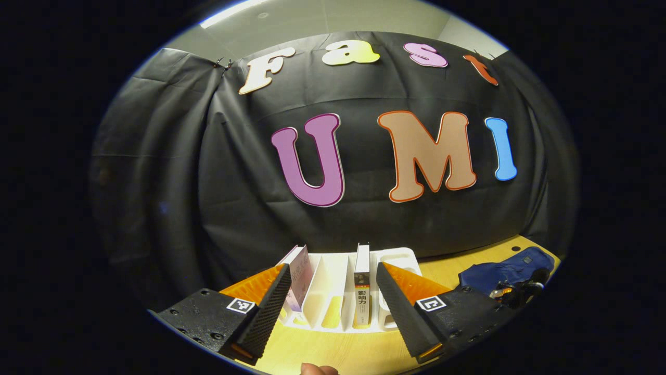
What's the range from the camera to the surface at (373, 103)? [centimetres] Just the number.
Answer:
44.2
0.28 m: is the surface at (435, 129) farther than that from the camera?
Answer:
yep
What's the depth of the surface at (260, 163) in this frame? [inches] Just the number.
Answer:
21.0
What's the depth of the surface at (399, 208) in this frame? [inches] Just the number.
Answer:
19.3
